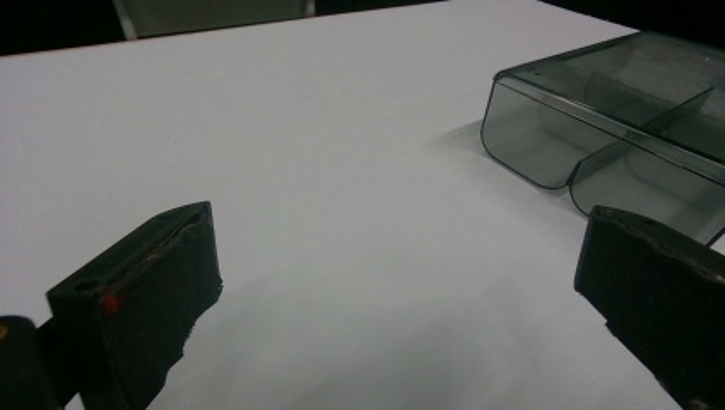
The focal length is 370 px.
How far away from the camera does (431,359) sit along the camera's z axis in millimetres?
132

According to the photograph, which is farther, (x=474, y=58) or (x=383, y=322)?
(x=474, y=58)

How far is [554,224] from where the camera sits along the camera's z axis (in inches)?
7.40

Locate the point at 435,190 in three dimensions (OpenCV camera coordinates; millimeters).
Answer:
(40, -8, 204)

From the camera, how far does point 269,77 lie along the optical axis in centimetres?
30.4

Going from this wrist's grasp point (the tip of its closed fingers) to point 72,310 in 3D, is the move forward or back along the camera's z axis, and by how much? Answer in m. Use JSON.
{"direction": "back", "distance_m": 0.059}

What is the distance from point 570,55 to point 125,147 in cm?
28.6

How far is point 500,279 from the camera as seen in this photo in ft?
0.527

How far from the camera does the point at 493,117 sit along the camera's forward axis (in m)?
0.214

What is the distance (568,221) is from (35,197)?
0.271 m

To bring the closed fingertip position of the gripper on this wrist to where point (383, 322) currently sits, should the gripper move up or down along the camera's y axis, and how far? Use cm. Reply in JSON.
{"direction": "down", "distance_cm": 3.8}

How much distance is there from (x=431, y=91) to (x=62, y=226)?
0.254 m

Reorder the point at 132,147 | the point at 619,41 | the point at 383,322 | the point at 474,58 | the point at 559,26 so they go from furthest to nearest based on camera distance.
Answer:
the point at 559,26, the point at 474,58, the point at 619,41, the point at 132,147, the point at 383,322

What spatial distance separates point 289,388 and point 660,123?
276 millimetres

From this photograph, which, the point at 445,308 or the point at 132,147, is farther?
the point at 132,147

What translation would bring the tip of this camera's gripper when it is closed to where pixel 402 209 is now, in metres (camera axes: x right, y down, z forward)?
(0.011, -0.005, 0.078)

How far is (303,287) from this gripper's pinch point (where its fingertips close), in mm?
58

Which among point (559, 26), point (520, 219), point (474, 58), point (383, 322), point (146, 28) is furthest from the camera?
point (146, 28)

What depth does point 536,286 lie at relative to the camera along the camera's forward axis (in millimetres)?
159

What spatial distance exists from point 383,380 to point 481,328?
1.70 inches

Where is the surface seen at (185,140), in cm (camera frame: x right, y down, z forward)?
(-11.0, -4.0, 22.9)

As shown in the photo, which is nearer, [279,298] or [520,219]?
[279,298]

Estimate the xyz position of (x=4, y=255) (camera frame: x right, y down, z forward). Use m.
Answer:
(-0.154, 0.021, 0.158)

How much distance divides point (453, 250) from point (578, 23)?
468 millimetres

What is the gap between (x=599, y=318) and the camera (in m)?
0.148

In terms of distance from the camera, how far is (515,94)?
198 millimetres

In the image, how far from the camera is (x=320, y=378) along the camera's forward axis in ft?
0.413
